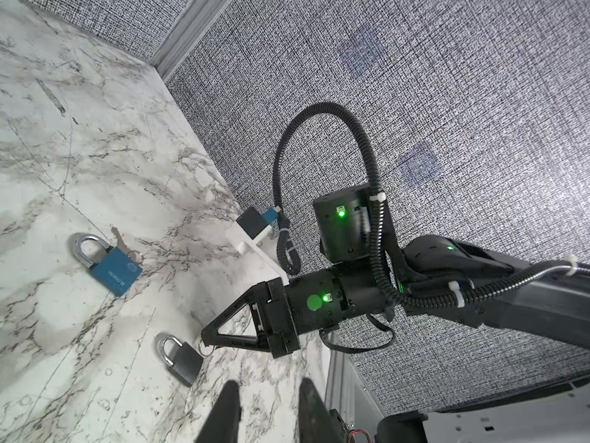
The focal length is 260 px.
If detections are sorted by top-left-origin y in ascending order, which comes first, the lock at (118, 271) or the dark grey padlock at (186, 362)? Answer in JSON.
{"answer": "the lock"}
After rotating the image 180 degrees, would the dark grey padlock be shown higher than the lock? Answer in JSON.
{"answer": "yes"}
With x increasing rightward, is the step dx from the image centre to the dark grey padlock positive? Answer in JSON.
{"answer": "no"}
